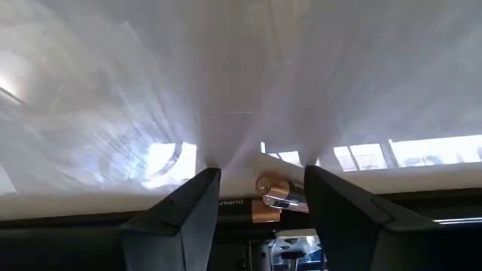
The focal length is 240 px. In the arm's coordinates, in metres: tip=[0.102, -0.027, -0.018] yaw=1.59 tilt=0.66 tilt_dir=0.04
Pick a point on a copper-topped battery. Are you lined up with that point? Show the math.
Copper-topped battery: at (275, 195)
Where the gripper would land if lowered vertically: (262, 176)
Gap right in the image ~ 0.006 m
Gap up in the image ~ -0.006 m
Image right, in the arm's axes = (cos(yaw), sin(yaw)) = (cos(1.59), sin(1.59)) = (-0.019, 1.000)
Image up, in the arm's axes = (-sin(yaw), cos(yaw)) = (-1.000, -0.019)
Move = gap right * image right + gap up * image up = 0.006 * (-0.019, 1.000) + (-0.006) * (-1.000, -0.019) = (0.006, 0.006) m
New position = tip + move = (0.102, -0.027) + (0.006, 0.006) = (0.108, -0.021) m
Distance to move = sqrt(0.006**2 + 0.006**2) = 0.008 m
Lined up (within 0.02 m)? 0.008 < 0.02, so yes
